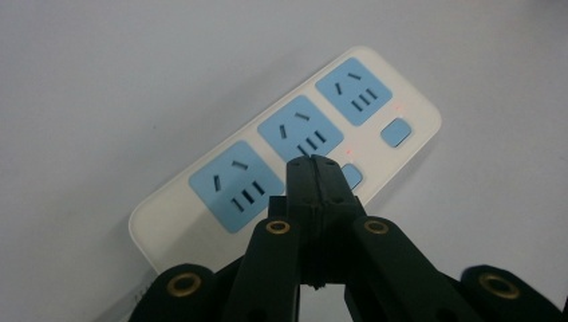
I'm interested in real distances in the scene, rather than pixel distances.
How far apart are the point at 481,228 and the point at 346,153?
105 mm

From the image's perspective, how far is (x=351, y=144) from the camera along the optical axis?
154 mm

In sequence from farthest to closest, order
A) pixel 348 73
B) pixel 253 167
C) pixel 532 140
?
pixel 532 140 → pixel 348 73 → pixel 253 167

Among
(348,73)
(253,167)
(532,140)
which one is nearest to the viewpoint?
(253,167)

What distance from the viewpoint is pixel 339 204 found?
7.4cm

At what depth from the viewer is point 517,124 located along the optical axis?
207 millimetres

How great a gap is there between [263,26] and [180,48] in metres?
0.061

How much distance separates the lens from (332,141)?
0.153 m

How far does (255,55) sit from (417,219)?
5.89 inches

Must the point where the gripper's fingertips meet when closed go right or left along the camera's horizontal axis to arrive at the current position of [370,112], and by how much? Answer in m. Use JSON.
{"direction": "right", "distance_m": 0.038}

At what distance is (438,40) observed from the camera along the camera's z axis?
0.224 m

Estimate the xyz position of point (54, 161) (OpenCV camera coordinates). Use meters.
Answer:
(-0.130, 0.000, 0.163)

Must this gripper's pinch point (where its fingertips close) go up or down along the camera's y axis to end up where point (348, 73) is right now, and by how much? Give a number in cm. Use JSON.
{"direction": "up", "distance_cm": 5.8}

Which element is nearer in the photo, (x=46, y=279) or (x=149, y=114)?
(x=46, y=279)

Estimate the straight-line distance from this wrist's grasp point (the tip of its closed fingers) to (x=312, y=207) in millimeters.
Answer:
40

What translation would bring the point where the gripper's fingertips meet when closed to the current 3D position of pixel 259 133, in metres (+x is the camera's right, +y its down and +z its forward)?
(-0.022, -0.022, 0.035)

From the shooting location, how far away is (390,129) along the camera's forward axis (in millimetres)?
160

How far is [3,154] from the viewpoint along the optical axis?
0.529 feet

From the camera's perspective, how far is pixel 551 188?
0.194 m

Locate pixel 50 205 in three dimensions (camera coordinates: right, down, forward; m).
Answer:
(-0.126, 0.024, 0.156)

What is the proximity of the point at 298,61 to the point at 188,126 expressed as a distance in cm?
8.8

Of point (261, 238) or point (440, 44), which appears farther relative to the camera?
point (440, 44)

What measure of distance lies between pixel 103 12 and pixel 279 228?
0.696ft

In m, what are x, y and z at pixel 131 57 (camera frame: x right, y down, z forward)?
(-0.099, -0.068, 0.189)

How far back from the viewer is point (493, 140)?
201mm

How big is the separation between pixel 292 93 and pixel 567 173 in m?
0.199

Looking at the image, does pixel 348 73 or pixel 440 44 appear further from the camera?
pixel 440 44
